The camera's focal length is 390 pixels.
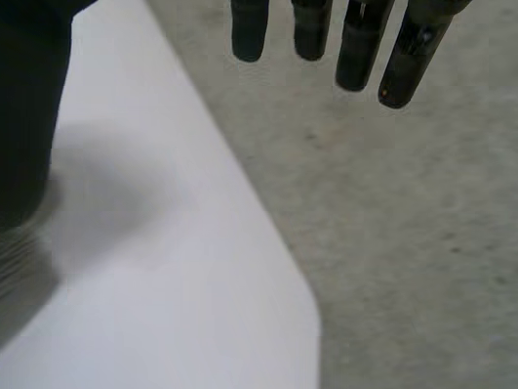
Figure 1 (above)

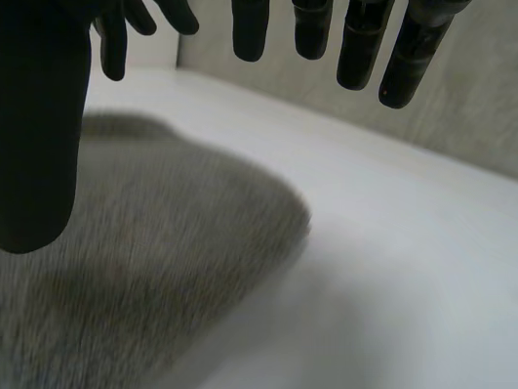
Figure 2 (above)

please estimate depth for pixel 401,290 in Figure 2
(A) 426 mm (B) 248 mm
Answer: B
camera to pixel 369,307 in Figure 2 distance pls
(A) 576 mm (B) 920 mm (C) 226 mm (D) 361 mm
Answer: C
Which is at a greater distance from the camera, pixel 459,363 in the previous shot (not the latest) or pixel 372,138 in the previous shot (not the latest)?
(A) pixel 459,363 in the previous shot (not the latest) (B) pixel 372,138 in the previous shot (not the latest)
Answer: A
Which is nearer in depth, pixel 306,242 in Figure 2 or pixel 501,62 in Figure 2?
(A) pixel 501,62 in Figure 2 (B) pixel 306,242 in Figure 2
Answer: B
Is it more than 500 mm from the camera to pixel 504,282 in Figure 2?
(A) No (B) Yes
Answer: A
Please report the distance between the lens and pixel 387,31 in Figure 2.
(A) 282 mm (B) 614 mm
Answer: B
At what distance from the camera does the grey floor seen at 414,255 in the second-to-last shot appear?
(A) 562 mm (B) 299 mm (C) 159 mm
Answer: A
